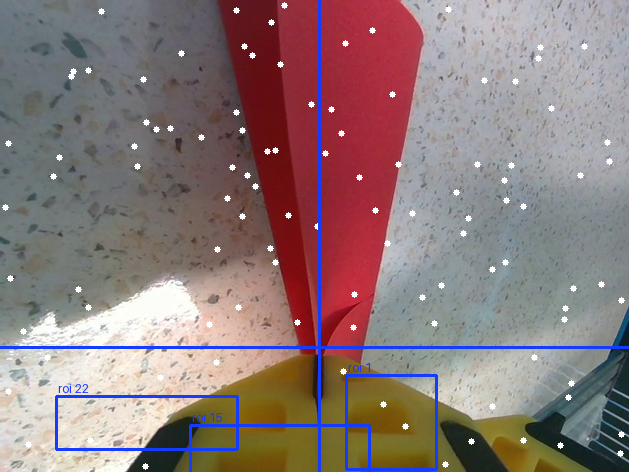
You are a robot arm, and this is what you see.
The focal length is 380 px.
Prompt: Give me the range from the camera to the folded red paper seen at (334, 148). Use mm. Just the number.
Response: 125

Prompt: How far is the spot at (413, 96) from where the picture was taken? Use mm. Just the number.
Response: 143

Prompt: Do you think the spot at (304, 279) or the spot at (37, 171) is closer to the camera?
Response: spot at (37, 171)

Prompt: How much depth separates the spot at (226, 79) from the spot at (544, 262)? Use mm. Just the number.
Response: 166

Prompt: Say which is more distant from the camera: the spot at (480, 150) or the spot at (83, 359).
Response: spot at (480, 150)

